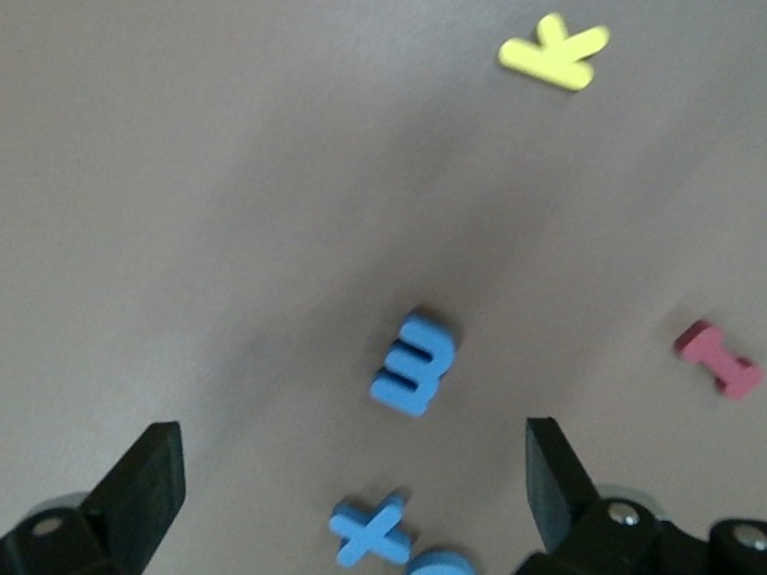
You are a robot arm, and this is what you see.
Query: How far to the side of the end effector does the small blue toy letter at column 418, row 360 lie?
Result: 0.021 meters right.
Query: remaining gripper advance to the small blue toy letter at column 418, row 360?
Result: 0.064 meters.
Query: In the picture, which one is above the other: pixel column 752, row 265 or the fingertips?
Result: Pixel column 752, row 265.
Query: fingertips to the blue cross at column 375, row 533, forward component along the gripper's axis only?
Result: 0.072 meters.
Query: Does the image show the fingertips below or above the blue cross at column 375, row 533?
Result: Above.
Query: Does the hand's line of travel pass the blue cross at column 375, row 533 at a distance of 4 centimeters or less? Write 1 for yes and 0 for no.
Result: 0
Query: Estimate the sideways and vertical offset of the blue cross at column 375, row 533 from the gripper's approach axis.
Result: 0.004 meters right and 0.084 meters down.
